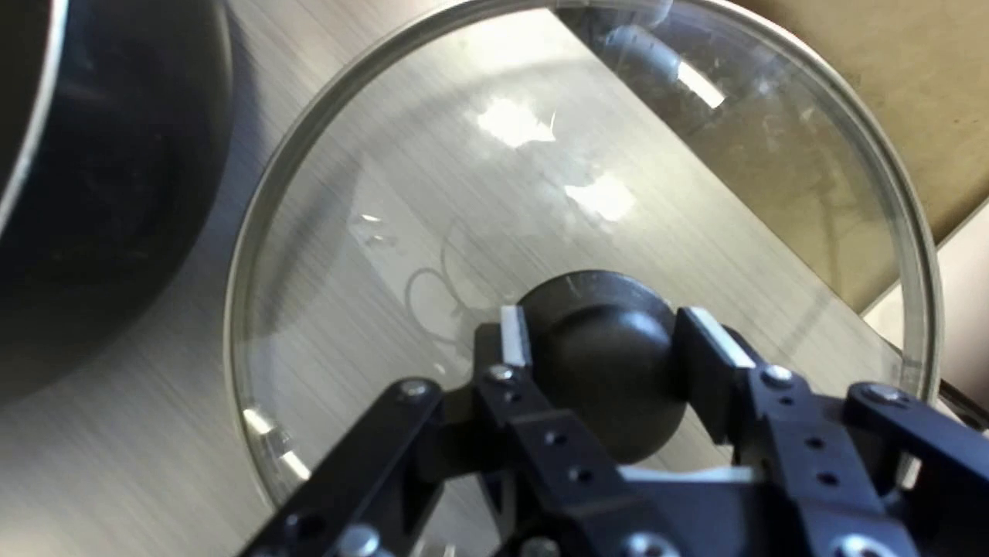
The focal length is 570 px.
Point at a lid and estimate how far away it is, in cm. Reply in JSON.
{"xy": [630, 138], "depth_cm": 21.3}
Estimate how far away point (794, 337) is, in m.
0.212
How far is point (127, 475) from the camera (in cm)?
22.8
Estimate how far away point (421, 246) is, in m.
0.217
